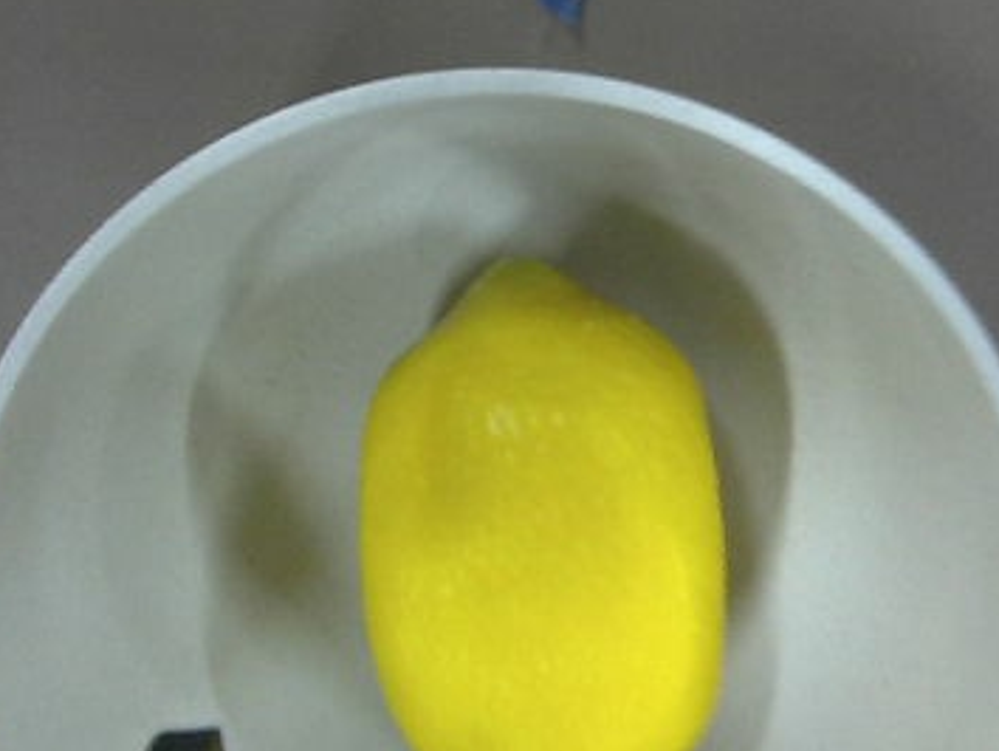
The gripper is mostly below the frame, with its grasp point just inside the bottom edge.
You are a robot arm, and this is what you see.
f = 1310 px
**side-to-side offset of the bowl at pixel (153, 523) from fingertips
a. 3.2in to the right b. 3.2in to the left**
b.

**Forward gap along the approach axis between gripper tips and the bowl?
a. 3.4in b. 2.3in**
a.

